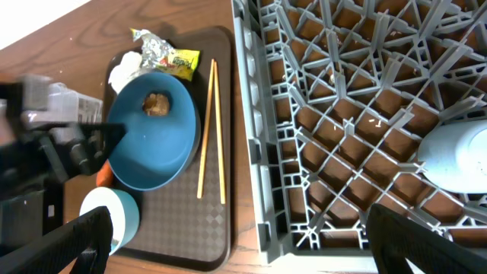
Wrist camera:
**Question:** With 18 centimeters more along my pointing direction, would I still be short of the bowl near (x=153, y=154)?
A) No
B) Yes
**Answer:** B

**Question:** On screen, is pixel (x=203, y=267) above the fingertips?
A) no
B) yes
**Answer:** A

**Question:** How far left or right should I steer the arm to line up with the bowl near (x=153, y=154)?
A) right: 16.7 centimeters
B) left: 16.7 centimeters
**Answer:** B

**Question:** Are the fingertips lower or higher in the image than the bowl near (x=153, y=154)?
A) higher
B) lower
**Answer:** B

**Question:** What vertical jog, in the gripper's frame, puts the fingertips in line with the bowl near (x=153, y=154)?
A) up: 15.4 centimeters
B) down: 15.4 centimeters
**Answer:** B

